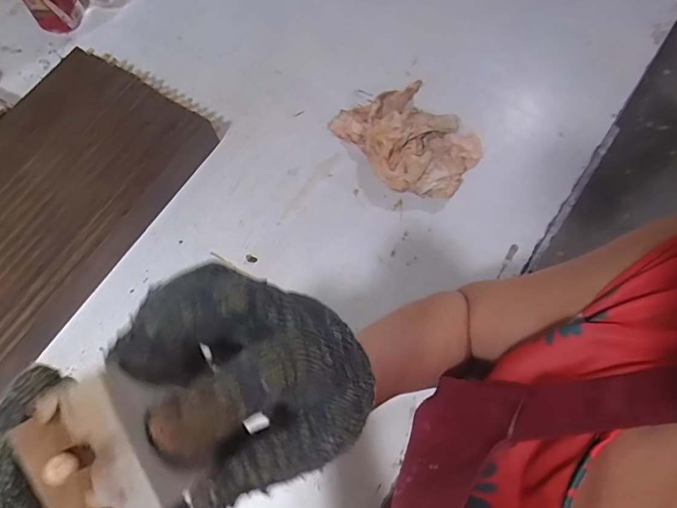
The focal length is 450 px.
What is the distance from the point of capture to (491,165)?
652mm

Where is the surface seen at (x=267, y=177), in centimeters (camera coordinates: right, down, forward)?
(-10.2, -10.9, 64.4)

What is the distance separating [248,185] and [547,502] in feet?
1.702

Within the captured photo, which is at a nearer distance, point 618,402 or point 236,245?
point 618,402

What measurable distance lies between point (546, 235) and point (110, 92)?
0.646 meters

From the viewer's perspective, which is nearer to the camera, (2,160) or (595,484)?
(595,484)

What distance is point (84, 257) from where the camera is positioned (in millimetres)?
560

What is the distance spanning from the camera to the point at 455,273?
58.3 cm

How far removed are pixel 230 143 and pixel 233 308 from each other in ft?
1.772

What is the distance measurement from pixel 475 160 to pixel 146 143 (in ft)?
1.491

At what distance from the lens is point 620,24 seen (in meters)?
0.777

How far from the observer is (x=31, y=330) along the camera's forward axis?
21.20 inches

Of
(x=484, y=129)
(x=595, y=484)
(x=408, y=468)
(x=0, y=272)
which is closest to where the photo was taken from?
(x=595, y=484)

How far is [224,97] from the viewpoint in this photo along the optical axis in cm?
69.2

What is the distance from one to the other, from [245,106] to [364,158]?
202mm

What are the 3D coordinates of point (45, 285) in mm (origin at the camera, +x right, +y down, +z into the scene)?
(-358, 38, 549)

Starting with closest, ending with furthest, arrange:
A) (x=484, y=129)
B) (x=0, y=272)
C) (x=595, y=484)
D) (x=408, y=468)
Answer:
(x=595, y=484) < (x=408, y=468) < (x=0, y=272) < (x=484, y=129)

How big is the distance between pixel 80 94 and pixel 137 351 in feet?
2.104

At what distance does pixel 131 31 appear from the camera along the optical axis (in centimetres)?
77.0

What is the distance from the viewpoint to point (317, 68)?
705 millimetres

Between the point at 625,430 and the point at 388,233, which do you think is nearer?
the point at 625,430

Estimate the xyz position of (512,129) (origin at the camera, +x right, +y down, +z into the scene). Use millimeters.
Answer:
(259, -186, 676)

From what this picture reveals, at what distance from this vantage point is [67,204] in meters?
0.568
